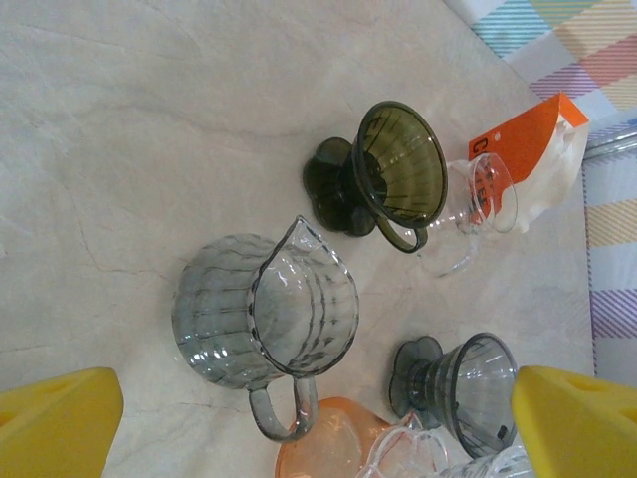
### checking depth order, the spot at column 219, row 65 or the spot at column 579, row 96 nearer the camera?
The spot at column 219, row 65.

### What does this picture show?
Several pieces of tinted and clear glassware, including coffee drippers and a jug, sit on a pale marbled surface beside an orange-and-white packet, with yellow gripper fingers at the lower edges.

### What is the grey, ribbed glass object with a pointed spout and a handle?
It is a glass jug.

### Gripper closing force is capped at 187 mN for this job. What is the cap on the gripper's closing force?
187 mN

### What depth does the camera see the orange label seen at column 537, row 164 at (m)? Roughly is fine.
~0.43 metres.

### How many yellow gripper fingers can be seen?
Two yellow gripper fingers can be seen.

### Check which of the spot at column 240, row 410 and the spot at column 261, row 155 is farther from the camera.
The spot at column 261, row 155.

